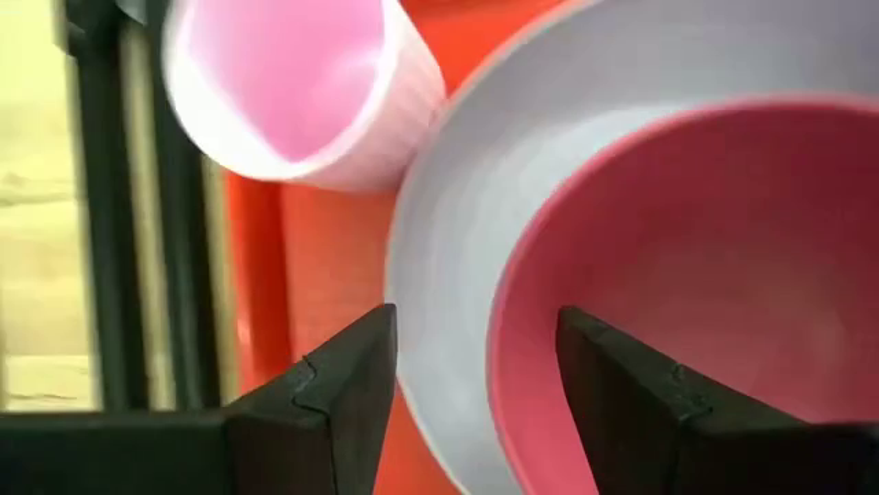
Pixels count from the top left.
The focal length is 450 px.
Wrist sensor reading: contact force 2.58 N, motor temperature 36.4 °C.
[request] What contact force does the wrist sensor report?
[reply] The wrist sensor reports a contact force of 2.58 N.
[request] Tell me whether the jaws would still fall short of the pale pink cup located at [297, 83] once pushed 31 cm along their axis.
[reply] no
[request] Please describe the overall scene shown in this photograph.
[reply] A pink bowl sits on a light grey plate, with a pale pink cup beside it, all on an orange-red surface with a raised edge. Two dark gripper fingers extend into view from the bottom. Dark bars and a pale yellowish surface are visible at the left.
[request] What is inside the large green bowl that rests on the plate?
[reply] The bowl is pink, not green, and appears empty.
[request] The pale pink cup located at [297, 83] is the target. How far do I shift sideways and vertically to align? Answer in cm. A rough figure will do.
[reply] 8 cm to the left, then 6 cm up
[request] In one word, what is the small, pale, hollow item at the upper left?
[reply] Cup
